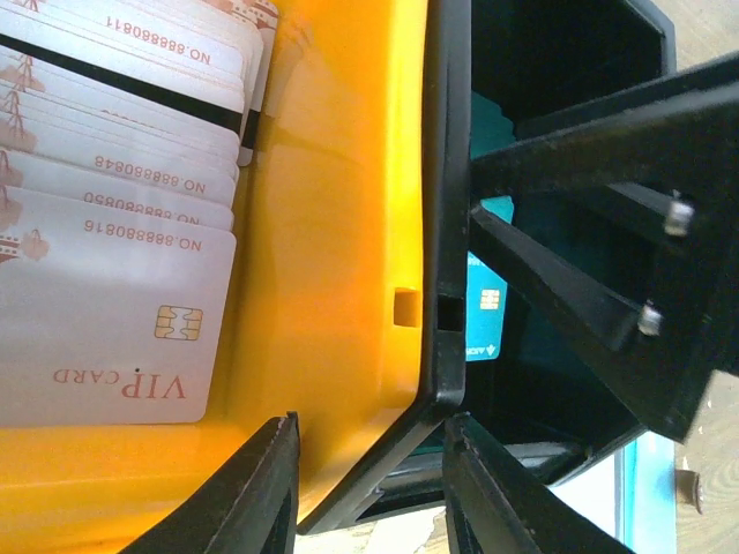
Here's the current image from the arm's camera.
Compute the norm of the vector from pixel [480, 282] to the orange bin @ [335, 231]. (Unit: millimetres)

100 millimetres

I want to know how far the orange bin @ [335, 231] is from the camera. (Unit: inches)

3.9 inches

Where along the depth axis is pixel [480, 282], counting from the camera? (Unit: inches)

7.2 inches

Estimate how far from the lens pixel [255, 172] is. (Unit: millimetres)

134 millimetres

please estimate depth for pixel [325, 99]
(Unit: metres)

0.107 metres

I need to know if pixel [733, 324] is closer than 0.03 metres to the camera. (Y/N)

N

